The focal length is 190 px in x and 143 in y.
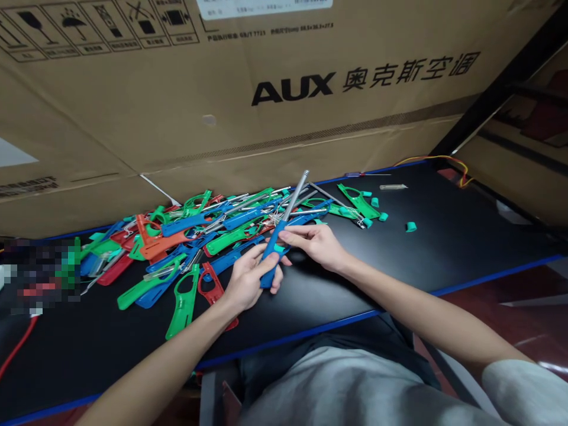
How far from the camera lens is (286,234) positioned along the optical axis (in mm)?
297

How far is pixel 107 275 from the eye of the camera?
38.3cm

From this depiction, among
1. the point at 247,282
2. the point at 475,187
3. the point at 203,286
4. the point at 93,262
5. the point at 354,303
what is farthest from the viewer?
the point at 475,187

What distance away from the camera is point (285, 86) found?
278 mm

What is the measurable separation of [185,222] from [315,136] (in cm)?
34.6

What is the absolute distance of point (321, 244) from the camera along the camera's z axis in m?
0.275

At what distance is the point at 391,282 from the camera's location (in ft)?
0.878

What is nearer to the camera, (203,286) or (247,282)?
(247,282)

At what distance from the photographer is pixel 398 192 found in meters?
0.473

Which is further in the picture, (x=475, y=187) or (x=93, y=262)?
(x=475, y=187)

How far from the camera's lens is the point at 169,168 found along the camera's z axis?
0.363 m

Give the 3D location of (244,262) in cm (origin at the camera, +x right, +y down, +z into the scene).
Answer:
(-6.3, 10.5, 30.5)

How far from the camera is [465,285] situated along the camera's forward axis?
32.5 centimetres

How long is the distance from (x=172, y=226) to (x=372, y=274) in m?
0.373

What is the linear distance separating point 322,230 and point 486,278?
1.051 feet

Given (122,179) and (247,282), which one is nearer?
(247,282)

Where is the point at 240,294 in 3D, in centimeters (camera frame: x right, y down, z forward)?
(-6.2, 15.4, 26.7)

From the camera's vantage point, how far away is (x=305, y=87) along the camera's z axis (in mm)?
285

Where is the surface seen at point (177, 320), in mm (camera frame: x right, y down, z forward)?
(-179, 239, 318)

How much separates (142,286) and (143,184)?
25.6 centimetres

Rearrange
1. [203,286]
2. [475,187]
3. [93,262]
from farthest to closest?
[475,187] > [93,262] > [203,286]

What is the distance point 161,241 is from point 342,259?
0.341 meters

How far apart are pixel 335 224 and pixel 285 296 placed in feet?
0.720
